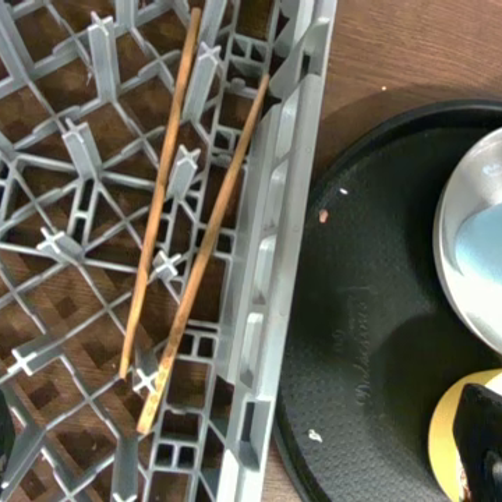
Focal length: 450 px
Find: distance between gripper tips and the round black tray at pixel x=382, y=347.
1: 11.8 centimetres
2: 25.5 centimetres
2
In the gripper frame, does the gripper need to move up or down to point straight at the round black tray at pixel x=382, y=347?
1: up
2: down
2
